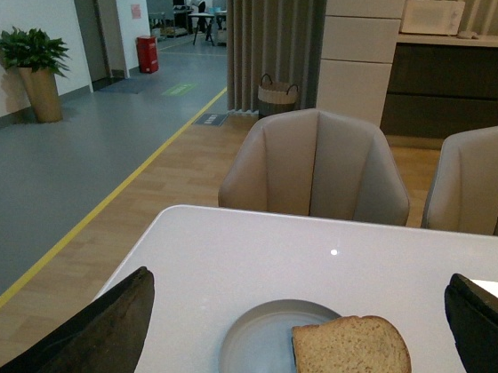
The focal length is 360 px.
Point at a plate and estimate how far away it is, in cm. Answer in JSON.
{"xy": [257, 366], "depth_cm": 45.6}
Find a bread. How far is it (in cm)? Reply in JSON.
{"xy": [351, 358], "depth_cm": 42.3}
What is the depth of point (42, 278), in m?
1.68
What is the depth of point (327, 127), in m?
0.92
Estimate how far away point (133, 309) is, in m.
0.09
